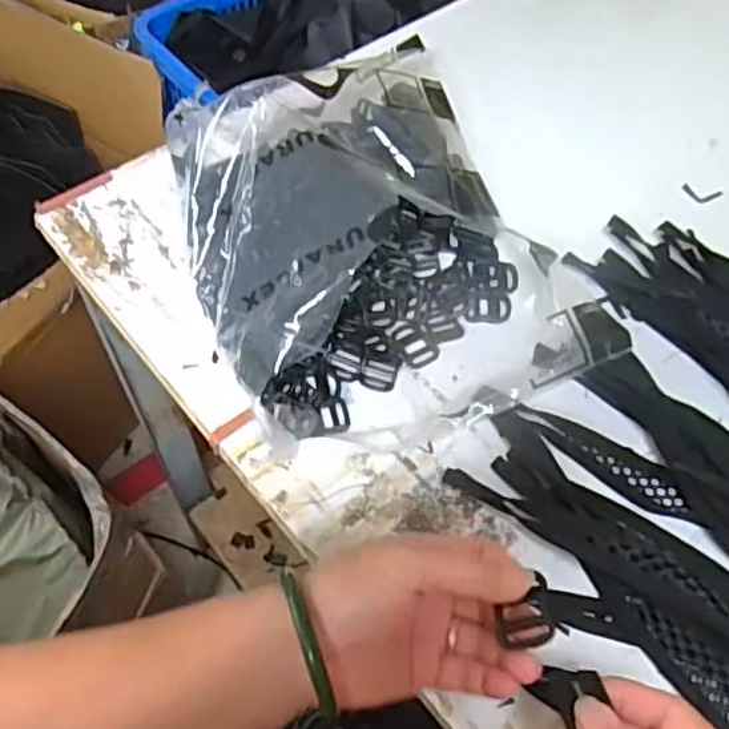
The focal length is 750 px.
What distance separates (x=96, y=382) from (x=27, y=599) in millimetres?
384

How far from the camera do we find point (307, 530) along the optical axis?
0.486m

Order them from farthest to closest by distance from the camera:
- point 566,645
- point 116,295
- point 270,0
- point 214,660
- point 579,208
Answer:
point 270,0 → point 579,208 → point 116,295 → point 566,645 → point 214,660

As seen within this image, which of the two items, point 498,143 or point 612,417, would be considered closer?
point 612,417

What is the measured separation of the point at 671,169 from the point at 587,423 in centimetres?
28.0

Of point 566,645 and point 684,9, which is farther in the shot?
point 684,9

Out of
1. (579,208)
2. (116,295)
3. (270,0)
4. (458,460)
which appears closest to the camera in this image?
(458,460)

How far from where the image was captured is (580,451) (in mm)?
521

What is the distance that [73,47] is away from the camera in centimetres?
100.5

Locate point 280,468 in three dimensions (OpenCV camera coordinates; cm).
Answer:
(-5.7, 7.0, 50.8)

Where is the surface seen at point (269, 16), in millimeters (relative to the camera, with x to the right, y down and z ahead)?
(-136, -498, 1080)

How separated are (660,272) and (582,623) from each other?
29.1 centimetres

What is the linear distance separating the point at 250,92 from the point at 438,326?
0.220 meters

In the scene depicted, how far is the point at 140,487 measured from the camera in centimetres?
128.0

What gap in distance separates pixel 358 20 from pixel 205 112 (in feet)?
1.853

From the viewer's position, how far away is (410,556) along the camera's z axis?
34.3 centimetres

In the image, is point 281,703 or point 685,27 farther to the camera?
point 685,27

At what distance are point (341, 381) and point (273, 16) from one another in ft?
2.461

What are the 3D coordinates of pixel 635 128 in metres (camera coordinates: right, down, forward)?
(0.254, -0.221, 0.707)

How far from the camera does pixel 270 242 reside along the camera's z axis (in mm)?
583

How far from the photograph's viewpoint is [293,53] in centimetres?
108.4

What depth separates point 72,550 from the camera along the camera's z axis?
0.737 m

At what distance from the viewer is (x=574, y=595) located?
0.473 metres
